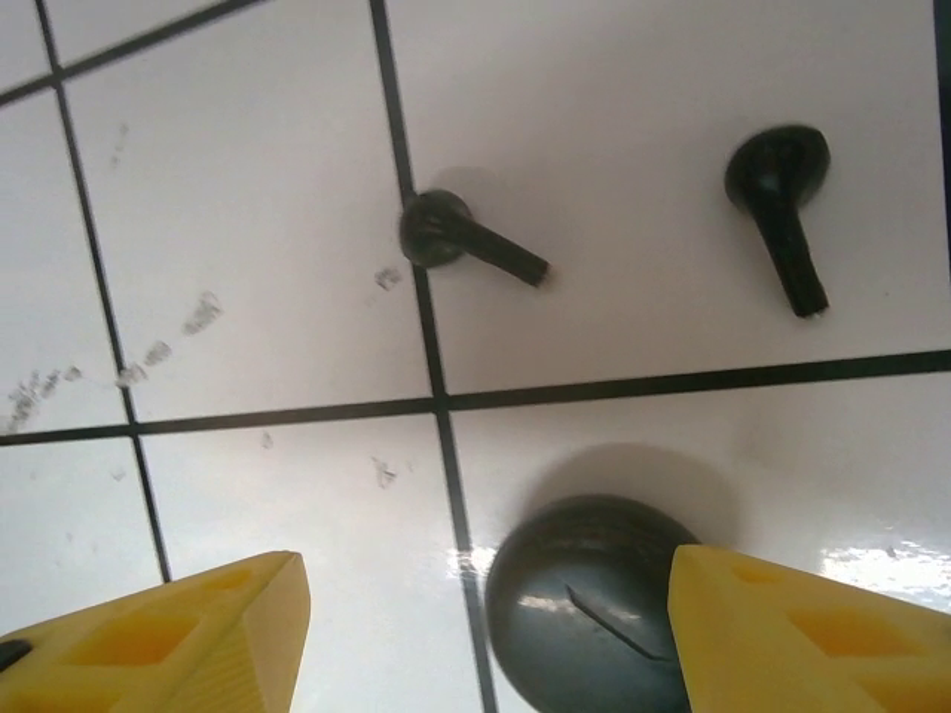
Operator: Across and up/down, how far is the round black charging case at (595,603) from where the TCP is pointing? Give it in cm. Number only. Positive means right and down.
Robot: [2.2, 2.5]
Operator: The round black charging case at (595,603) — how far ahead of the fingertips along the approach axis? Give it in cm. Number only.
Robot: 1.7
